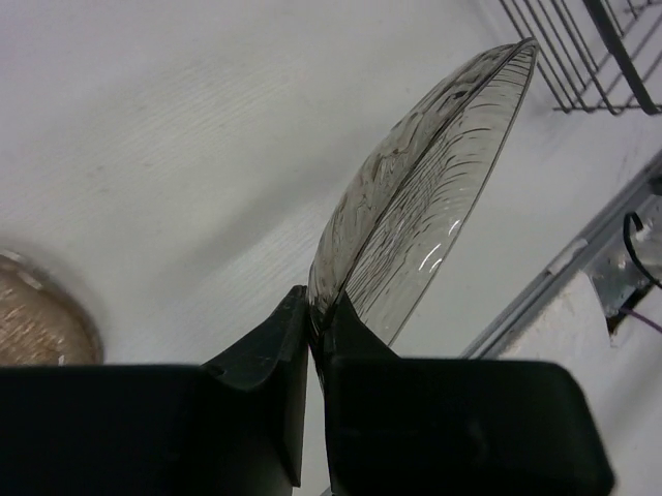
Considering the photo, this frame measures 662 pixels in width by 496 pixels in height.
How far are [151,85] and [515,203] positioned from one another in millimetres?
376

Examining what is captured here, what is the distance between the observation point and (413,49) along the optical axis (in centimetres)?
37.1

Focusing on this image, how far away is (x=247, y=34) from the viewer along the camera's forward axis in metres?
0.308

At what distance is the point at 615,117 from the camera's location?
0.508 m

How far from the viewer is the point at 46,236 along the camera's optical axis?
268 mm

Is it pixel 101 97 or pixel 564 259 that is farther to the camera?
pixel 564 259

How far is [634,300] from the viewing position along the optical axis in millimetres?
559

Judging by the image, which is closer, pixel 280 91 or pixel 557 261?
pixel 280 91

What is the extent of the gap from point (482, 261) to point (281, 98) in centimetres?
26.8

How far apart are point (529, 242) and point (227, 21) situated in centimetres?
38.3

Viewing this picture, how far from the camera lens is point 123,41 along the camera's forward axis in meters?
0.275

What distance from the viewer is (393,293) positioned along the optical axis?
21.8cm

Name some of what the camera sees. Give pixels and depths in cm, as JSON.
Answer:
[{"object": "held plate", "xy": [424, 196], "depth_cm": 19.7}]

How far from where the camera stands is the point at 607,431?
1.860 feet

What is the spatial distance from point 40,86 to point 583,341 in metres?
0.616

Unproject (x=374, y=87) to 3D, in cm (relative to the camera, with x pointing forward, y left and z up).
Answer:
(35.9, -3.7, 14.8)

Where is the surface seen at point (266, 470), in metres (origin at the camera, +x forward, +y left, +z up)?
(0.070, 0.012, -0.038)

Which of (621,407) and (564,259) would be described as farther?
(621,407)
